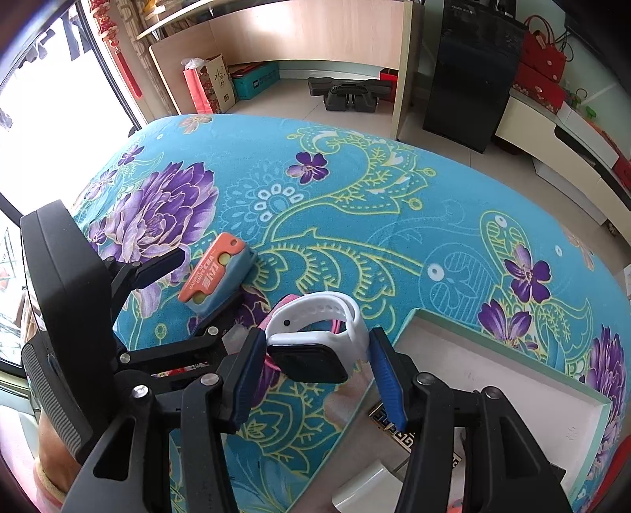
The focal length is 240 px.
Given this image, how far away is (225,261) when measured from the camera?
0.180 metres

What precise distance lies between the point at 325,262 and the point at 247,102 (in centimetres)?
142.4

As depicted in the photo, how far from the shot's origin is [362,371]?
157mm

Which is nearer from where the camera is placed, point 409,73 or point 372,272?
point 372,272

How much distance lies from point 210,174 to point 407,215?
8.69 inches

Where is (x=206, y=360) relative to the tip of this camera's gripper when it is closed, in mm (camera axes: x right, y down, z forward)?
(-67, 18, 1)

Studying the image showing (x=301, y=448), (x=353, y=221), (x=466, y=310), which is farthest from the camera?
(x=353, y=221)

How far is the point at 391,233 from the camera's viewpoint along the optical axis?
0.630 feet

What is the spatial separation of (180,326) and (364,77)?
150.0cm

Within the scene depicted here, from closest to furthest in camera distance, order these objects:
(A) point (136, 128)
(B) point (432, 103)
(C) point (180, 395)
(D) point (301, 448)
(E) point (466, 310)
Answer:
(C) point (180, 395) < (D) point (301, 448) < (E) point (466, 310) < (B) point (432, 103) < (A) point (136, 128)

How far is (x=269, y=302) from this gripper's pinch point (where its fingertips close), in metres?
0.068

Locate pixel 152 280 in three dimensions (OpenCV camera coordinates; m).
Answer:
(-0.134, 0.008, 0.167)

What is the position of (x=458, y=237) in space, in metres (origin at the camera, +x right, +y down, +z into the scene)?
(0.126, -0.030, 0.184)

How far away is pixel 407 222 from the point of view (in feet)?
0.639

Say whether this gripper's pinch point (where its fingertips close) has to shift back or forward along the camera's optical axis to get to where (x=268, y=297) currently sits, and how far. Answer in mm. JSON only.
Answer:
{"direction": "forward", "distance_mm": 57}

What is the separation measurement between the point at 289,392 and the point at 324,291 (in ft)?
0.264

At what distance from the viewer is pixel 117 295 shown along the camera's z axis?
128mm

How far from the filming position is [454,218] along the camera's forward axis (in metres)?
0.191

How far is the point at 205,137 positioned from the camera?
0.288 m

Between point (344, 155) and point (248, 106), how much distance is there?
4.129 feet

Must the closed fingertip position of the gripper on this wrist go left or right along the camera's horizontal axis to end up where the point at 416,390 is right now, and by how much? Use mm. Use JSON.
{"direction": "right", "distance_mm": 33}

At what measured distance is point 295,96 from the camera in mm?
1096

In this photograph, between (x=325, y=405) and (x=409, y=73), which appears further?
(x=409, y=73)

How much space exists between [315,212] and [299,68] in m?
1.564

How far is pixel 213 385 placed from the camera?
0.228 feet

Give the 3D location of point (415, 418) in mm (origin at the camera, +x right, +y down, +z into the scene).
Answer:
(31, 45, 59)
